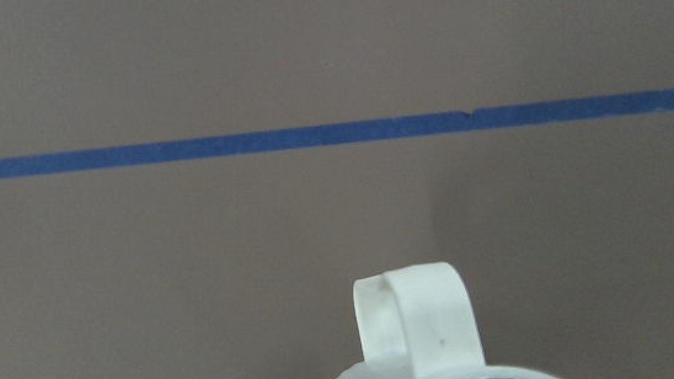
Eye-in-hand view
Estimate the handle's real width, not how big it looks in the image. (in centimetres)
Answer:
2.9
